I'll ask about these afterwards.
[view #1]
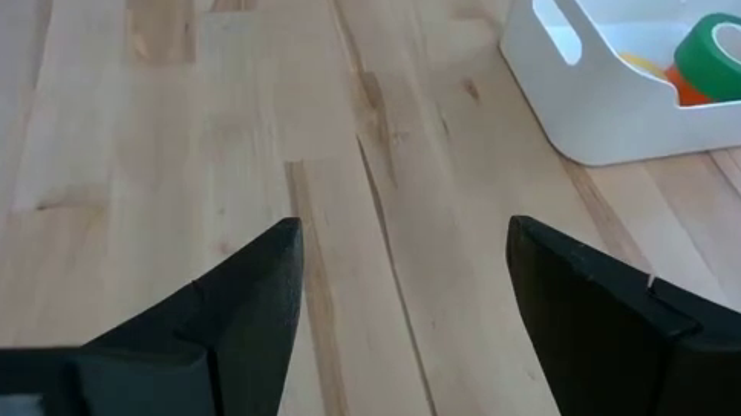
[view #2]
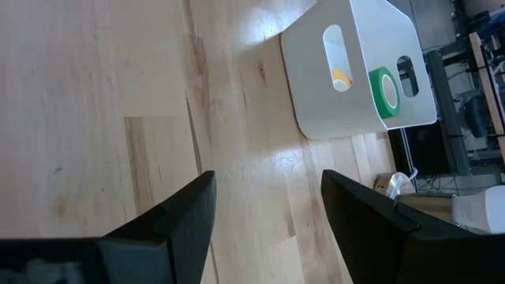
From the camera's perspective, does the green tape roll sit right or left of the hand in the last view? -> Right.
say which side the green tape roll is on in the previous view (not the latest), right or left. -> Right.
